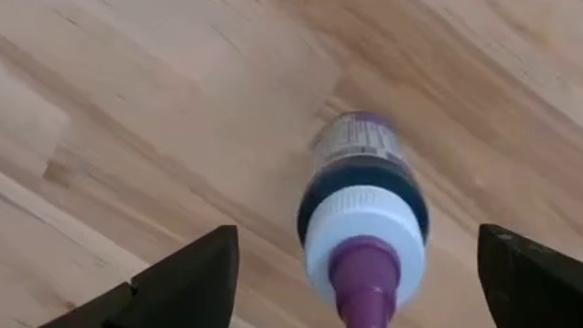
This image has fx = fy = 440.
distance camera to the point at (354, 126) = 16.3 cm
the point at (148, 22) → the point at (515, 83) length = 15.0 cm
the point at (148, 22) camera depth = 18.2 cm
